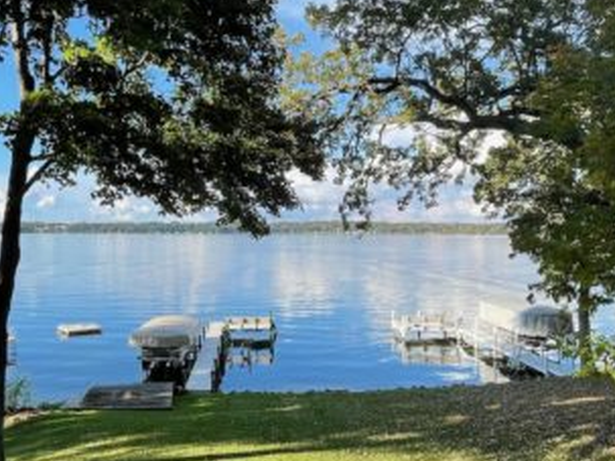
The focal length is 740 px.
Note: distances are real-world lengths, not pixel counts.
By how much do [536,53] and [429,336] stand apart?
52100 millimetres

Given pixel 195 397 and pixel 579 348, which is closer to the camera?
pixel 579 348

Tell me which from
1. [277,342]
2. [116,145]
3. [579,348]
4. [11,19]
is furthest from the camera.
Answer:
[277,342]

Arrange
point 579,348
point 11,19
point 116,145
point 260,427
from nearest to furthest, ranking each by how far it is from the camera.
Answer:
point 11,19, point 579,348, point 116,145, point 260,427

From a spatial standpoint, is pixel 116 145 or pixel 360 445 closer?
pixel 116 145

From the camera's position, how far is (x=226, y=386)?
4743 centimetres

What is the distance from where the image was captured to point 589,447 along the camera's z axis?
1454 cm

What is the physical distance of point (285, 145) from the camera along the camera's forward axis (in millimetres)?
15579

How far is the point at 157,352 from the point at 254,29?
37.0 metres

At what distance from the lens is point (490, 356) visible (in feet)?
176

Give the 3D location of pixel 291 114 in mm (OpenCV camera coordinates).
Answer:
(-436, -2788, 17816)

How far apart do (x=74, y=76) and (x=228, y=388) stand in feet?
120

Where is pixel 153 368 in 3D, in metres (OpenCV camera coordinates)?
(-9.77, 8.65, 46.04)

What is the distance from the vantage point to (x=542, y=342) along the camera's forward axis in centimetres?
4994

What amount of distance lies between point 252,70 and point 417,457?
8.43 meters

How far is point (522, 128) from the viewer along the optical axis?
45.7 feet

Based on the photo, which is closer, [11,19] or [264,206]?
[11,19]

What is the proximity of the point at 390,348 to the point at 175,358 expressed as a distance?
64.9 feet

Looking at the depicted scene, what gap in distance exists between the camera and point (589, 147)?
346 inches

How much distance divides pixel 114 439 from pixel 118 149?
886 centimetres

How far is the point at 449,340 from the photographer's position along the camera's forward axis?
2421 inches

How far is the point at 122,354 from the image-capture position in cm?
5681

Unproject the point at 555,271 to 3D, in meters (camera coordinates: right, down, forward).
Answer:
(3.15, 0.52, 9.84)
